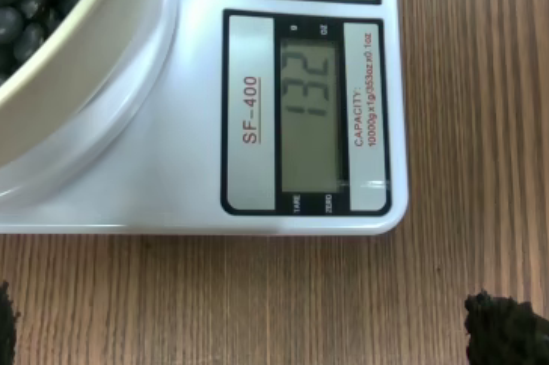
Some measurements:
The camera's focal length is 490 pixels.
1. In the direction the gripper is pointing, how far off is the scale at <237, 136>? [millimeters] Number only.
71
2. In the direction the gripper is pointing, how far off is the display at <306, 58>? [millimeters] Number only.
90
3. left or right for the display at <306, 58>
right
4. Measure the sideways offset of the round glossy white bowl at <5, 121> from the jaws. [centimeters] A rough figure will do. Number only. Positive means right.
-4
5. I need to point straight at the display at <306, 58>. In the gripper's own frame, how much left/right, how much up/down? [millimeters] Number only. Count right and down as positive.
(19, -26)
